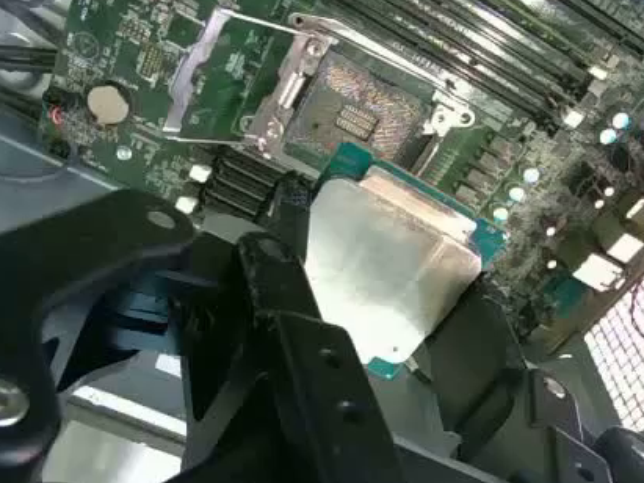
Q1. I'd like the distance from the camera to pixel (x=28, y=173). Report lengths in m. Return JSON.
A1. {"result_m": 0.314}

Q2. Distance from camera: which is greater, pixel (x=549, y=49) or pixel (x=492, y=441)? Return JSON.
A2. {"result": "pixel (x=549, y=49)"}

Q3. How far back from the lens is pixel (x=494, y=276) in m? Return JSON.
A3. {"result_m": 0.363}

Q4. If I drew a straight line from pixel (x=28, y=173) to pixel (x=494, y=276), how long would it be in m? Return JSON.
A4. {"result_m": 0.257}

Q5. Pixel (x=500, y=265) is how far from the camera in m? Return JSON.
A5. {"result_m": 0.359}

Q6. I want to know how far pixel (x=616, y=127) is from the camera. Report lengths in m. Return JSON.
A6. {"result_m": 0.312}

Q7. Measure how far pixel (x=549, y=49) and pixel (x=492, y=441) are from each other. Report lengths in m. Return JSON.
A7. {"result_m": 0.235}

